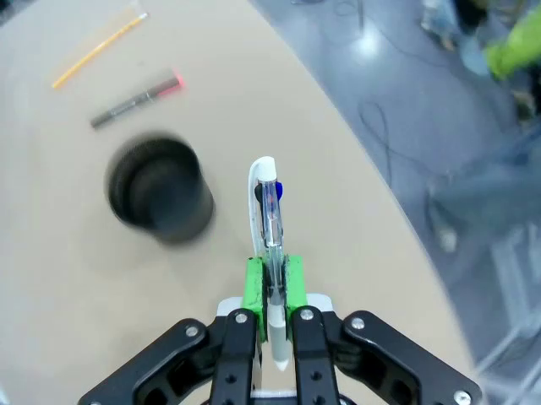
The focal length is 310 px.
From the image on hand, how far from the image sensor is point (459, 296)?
4.147 feet

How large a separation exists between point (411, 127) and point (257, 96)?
126.6cm

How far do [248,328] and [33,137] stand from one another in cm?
42.4

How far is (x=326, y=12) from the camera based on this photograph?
1533 millimetres

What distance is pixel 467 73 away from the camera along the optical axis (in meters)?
1.520

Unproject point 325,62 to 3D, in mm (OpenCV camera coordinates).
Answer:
(274, -742, 1425)

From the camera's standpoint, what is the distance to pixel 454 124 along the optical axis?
1.411 metres

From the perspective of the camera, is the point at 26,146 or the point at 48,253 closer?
the point at 48,253

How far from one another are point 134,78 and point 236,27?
0.160 metres

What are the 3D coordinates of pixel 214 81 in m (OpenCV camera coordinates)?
(-0.072, -0.162, 0.362)

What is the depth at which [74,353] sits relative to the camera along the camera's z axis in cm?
27.8

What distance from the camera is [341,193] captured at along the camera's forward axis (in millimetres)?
345

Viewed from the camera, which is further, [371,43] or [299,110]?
[371,43]

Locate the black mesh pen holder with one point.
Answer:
(161,199)

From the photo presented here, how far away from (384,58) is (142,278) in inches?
65.36

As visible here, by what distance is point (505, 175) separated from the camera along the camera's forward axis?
3.056 feet

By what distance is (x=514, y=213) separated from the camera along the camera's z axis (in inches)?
38.09
